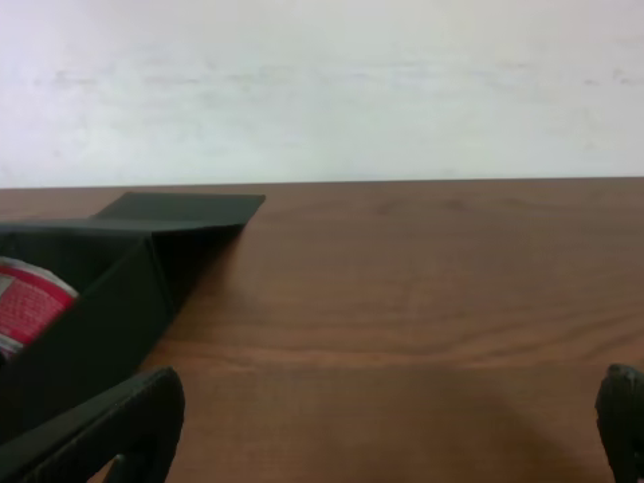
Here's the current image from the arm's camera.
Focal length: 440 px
[request] How far forward along the gripper's axis does the can @ x=7, y=302 sit relative to the gripper's fingertips (mm)?
[reply] 147 mm ahead.
[request] Tell the distance of the fingers tips to the container @ x=106, y=302. Give it in mm.
[reply] approx 269 mm
[request] I need to line up with the can @ x=7, y=302. How far sideways (mm)?
[reply] Close to 228 mm left.
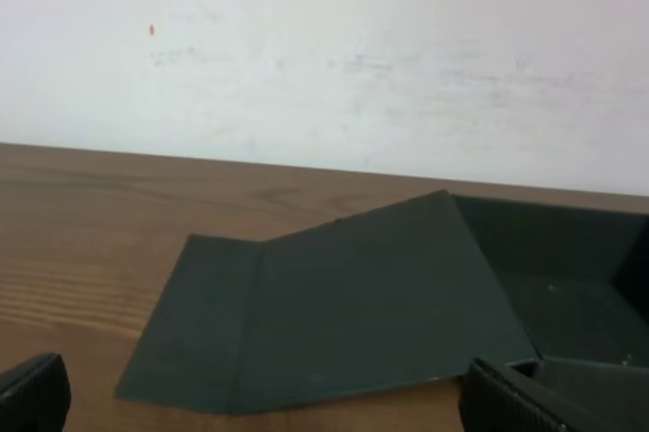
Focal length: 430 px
[request] How far forward along the gripper's axis does the lid @ x=338, y=304 sit relative to the gripper's fingertips (mm)?
[reply] 202 mm ahead.
[request] I need to line up with the lid @ x=338, y=304. How far sideways (mm)?
[reply] Close to 59 mm right.
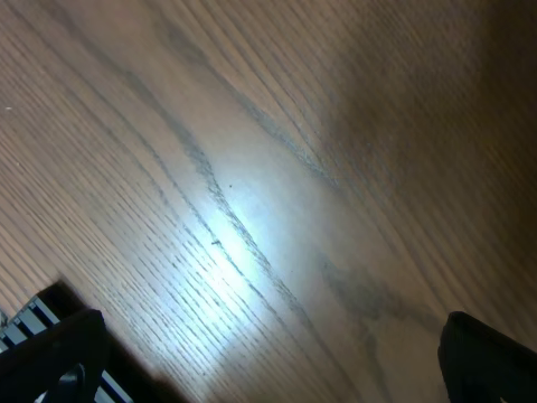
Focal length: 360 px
[request] How far forward along the gripper's axis does the black rail @ x=33, y=314 sit relative to the gripper's fingertips (mm)?
[reply] 123 mm ahead.
[request] I need to line up with the black rail @ x=33, y=314. How far sideways (mm)?
[reply] Close to 168 mm left.
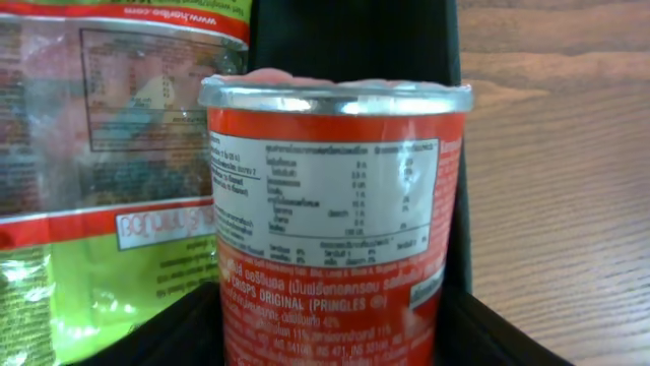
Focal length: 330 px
[request] How far forward along the gripper's axis does the green snack packet @ x=112, y=153 sit relative to the gripper's fingertips (mm)?
[reply] 35 mm ahead.
[request] I need to line up with the green snack packet @ x=112, y=153. How far sideways (mm)?
[reply] Close to 74 mm left.
